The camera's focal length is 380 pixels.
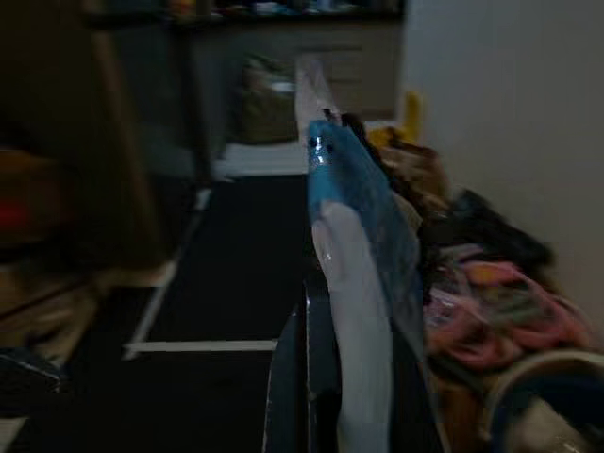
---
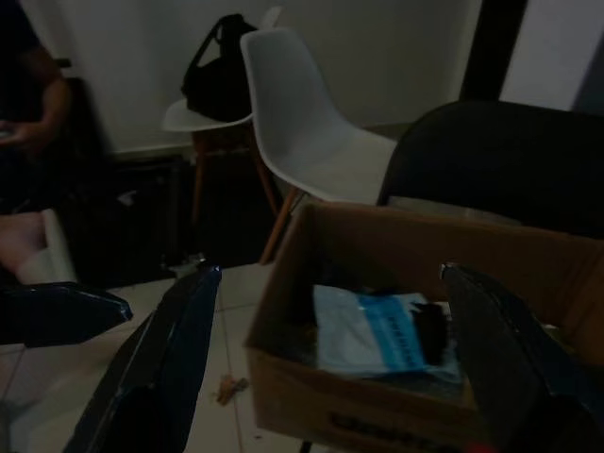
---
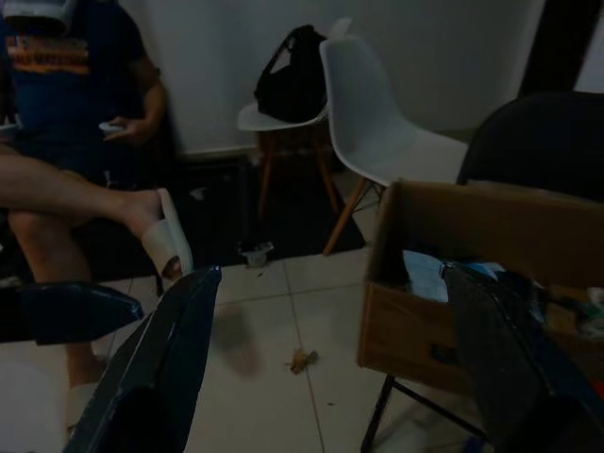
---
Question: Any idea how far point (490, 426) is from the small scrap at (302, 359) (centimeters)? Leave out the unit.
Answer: 99.9

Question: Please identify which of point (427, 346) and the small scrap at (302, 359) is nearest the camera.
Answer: point (427, 346)

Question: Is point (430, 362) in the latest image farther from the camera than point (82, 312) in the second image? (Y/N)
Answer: Y

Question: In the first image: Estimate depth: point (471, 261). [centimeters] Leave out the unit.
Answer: 83.2

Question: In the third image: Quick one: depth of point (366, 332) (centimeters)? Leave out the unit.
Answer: 51.9

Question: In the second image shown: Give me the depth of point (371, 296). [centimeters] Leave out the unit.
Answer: 55.6

